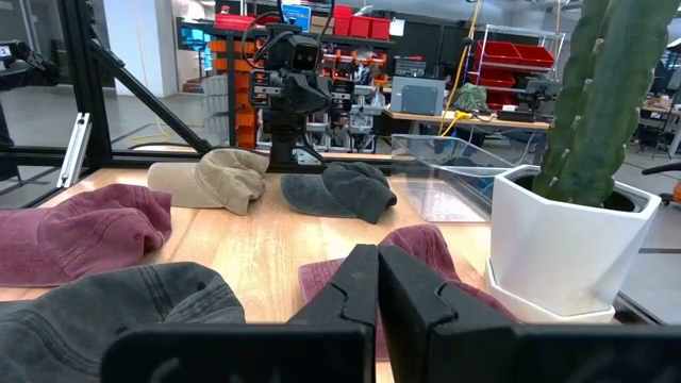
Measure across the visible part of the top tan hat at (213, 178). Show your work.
True span ≈ 18.3 cm
Edge pixels: (149, 170), (264, 185)
Apparent span = √((264 - 149)² + (185 - 170)²) = 116 px
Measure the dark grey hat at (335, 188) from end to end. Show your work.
True span ≈ 19.6 cm
Edge pixels: (281, 180), (396, 197)
Apparent span = √((396 - 281)² + (197 - 180)²) = 116 px
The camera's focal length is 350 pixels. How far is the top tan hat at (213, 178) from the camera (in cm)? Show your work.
Distance = focal length · true span / apparent span = 350 · 18.3 / 116 = 55.2 cm
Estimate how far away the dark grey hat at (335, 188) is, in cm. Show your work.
Distance = focal length · true span / apparent span = 350 · 19.6 / 116 = 59.1 cm
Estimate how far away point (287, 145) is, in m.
0.716
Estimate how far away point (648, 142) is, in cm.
428.4
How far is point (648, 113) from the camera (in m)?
4.282
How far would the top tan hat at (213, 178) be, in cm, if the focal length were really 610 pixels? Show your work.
Distance = focal length · true span / apparent span = 610 · 18.3 / 116 = 96.2 cm
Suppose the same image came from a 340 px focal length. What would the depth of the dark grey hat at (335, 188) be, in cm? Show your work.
Distance = focal length · true span / apparent span = 340 · 19.6 / 116 = 57.4 cm
